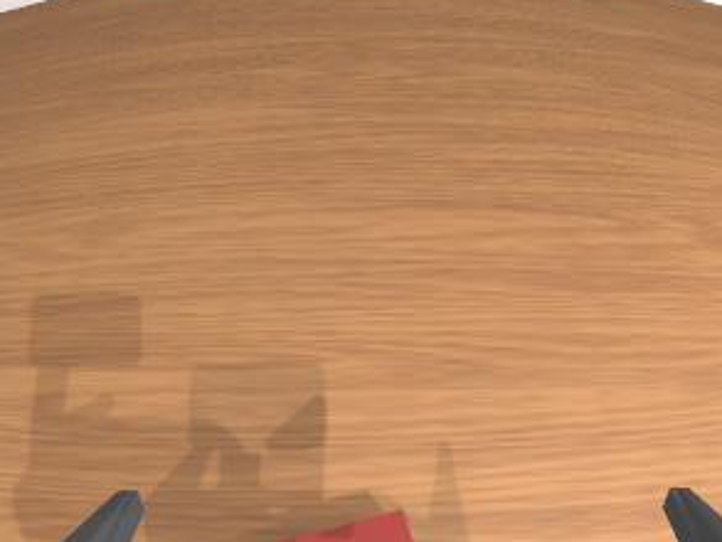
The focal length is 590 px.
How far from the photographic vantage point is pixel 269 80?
1.723ft

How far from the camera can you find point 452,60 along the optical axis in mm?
541

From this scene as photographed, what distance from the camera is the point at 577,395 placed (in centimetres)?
31.8

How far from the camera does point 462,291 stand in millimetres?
366

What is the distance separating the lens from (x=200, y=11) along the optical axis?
24.95 inches

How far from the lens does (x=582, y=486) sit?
0.283 meters

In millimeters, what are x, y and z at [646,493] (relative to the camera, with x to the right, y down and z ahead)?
(155, 118, 278)

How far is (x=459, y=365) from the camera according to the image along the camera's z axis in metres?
0.333

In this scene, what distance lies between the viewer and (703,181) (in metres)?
0.438

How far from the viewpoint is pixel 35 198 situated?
0.445 metres
